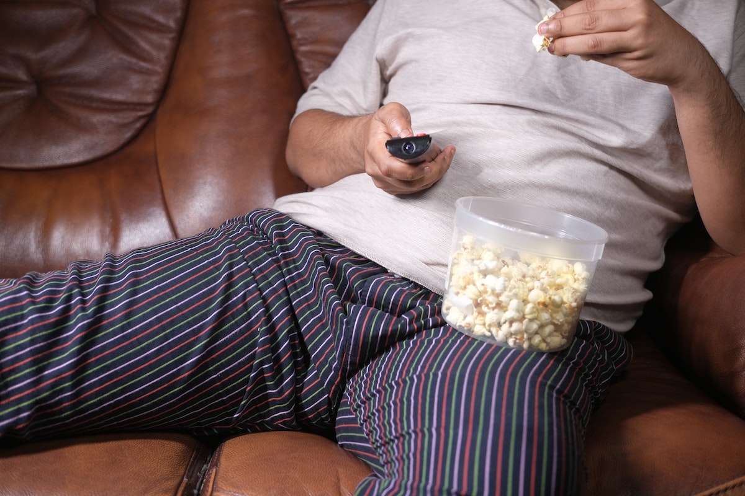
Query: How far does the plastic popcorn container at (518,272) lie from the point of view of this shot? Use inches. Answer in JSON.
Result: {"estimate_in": 34.9}
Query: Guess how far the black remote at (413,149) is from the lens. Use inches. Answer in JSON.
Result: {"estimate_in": 38.5}
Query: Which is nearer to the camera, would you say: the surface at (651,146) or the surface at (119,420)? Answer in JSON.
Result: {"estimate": "surface at (119,420)"}
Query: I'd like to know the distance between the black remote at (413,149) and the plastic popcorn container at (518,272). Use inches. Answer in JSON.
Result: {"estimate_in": 7.8}
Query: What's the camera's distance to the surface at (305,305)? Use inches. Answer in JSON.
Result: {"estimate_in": 42.0}
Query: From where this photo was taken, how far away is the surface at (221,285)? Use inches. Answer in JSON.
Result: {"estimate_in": 41.8}
